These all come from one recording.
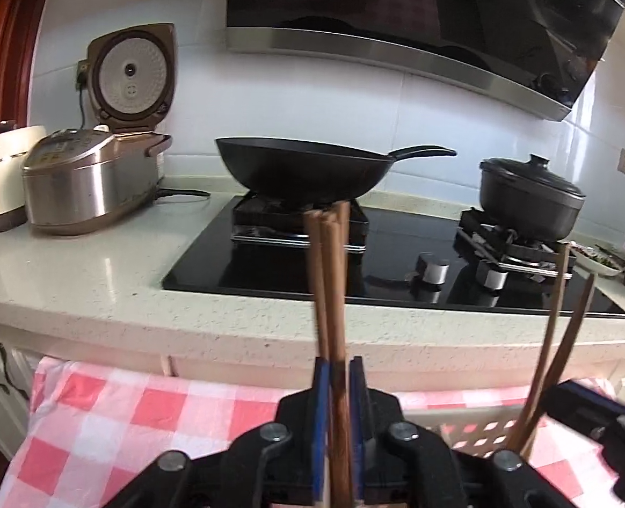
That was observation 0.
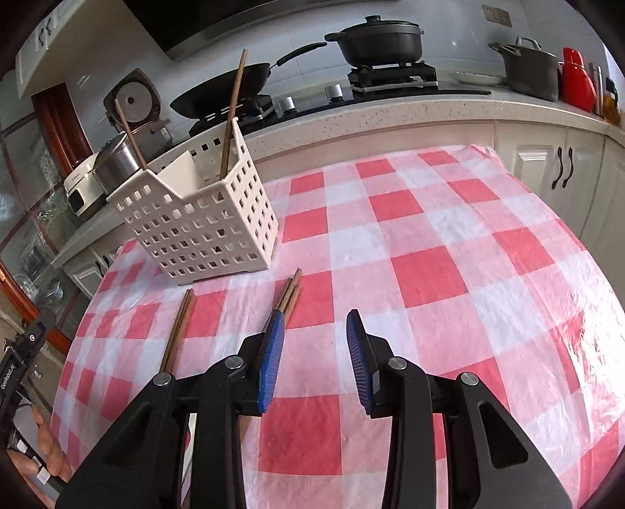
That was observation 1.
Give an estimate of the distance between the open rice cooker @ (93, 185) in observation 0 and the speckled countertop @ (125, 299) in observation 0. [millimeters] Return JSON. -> {"estimate_mm": 281}
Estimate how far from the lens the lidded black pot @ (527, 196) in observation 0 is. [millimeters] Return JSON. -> {"estimate_mm": 502}
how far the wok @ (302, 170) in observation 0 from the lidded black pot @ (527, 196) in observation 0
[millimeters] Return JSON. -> {"estimate_mm": 403}
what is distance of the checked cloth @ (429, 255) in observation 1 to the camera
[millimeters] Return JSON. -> {"estimate_mm": 205}
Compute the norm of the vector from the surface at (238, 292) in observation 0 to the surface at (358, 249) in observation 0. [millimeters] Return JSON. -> {"estimate_mm": 218}
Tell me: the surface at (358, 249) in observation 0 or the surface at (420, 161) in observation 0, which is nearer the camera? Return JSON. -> {"estimate": "surface at (358, 249) in observation 0"}
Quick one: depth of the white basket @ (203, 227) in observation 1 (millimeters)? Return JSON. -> {"estimate_mm": 213}
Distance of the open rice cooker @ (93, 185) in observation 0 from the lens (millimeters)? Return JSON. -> {"estimate_mm": 485}
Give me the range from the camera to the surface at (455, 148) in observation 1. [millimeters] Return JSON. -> {"estimate_mm": 351}
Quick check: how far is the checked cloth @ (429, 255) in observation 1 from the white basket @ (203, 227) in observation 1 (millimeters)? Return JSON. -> {"estimate_mm": 214}
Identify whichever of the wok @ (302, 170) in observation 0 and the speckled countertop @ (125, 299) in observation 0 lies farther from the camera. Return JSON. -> {"estimate": "wok"}
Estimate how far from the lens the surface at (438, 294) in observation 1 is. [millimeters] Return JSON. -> {"estimate_mm": 175}
